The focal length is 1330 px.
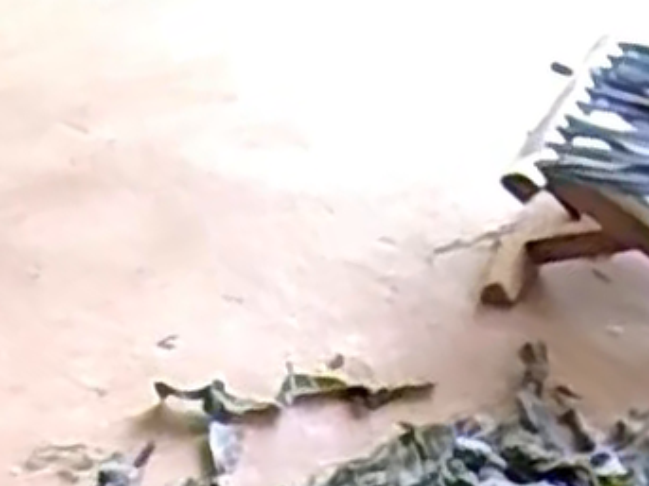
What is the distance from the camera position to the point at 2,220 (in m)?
1.21

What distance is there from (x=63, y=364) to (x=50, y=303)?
100 millimetres

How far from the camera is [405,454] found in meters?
0.92

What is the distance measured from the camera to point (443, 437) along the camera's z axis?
93.7 cm

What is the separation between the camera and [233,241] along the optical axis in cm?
115.5

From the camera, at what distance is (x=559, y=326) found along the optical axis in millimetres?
1093

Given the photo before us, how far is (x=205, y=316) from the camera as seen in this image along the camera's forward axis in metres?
1.09

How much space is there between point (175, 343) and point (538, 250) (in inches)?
12.57

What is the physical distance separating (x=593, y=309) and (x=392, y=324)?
16.6cm

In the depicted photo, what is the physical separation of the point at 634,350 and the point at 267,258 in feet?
1.02

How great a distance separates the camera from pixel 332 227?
3.764 feet

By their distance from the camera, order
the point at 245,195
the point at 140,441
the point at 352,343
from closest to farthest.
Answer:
the point at 140,441 < the point at 352,343 < the point at 245,195

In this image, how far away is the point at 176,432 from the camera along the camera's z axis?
0.97 meters

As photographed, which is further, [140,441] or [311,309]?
[311,309]

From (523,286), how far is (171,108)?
51.3 centimetres

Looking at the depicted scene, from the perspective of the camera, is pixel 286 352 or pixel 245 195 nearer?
pixel 286 352

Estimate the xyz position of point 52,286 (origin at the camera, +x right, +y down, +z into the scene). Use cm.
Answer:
(-23.8, 3.8, 114.7)

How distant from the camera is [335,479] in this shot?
91.4 cm

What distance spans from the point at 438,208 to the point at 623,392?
30.2 cm

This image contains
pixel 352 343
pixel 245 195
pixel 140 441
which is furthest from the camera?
pixel 245 195

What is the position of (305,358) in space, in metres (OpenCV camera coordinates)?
(-0.015, 0.090, 1.035)

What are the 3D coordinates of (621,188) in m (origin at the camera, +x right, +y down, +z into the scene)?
(0.226, -0.042, 1.029)

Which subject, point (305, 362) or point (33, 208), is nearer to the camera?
point (305, 362)
